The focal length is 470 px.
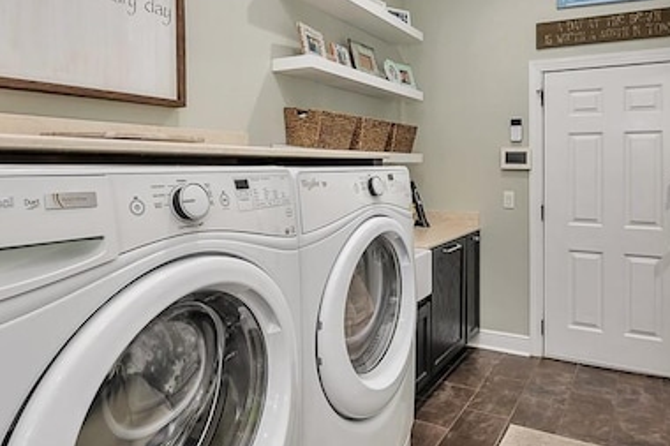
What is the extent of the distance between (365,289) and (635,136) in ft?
7.16

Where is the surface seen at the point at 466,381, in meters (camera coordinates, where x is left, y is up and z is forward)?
(-0.80, -0.93, 2.83)

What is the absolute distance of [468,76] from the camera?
318 centimetres

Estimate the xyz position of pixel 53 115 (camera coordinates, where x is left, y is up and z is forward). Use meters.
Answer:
(0.84, 0.34, 1.53)

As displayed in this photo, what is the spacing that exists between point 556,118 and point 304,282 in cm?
246

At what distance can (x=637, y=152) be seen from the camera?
104 inches

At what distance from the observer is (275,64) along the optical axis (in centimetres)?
227

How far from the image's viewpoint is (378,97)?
10.6 ft

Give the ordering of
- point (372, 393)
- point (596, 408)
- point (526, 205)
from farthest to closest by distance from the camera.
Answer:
point (526, 205)
point (596, 408)
point (372, 393)

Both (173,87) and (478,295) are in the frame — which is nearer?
(173,87)

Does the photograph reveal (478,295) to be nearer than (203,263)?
No

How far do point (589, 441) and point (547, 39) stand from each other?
232 centimetres

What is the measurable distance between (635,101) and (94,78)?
2808 millimetres

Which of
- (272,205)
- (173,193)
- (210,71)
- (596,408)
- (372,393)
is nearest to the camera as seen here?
(173,193)

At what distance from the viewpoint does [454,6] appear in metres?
3.18

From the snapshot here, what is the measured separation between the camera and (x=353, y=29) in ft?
9.44

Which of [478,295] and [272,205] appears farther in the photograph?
[478,295]

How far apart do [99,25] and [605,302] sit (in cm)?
300

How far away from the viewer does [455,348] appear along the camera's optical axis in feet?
9.80

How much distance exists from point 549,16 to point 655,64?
2.36 ft

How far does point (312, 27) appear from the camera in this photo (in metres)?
2.53

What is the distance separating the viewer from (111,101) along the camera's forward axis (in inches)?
65.8

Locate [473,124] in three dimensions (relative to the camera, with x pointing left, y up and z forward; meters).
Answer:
(-0.99, 0.70, 3.19)
